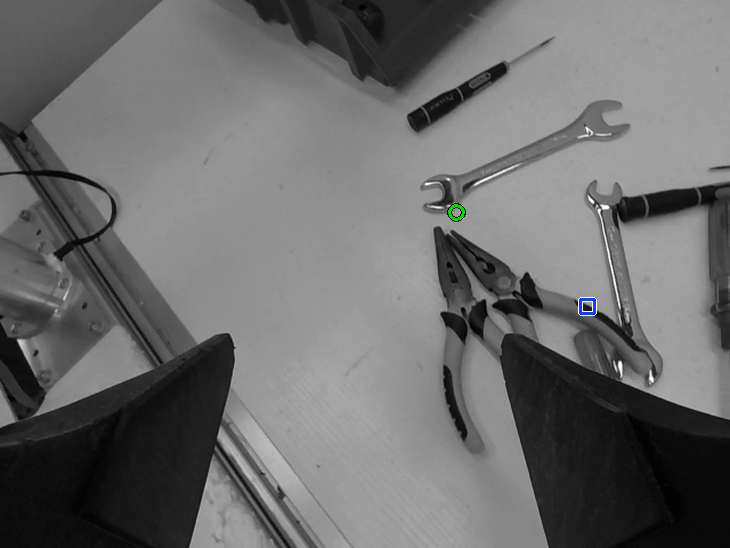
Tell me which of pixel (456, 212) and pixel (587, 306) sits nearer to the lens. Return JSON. {"estimate": "pixel (587, 306)"}
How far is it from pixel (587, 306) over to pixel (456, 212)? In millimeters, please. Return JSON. {"estimate_mm": 120}
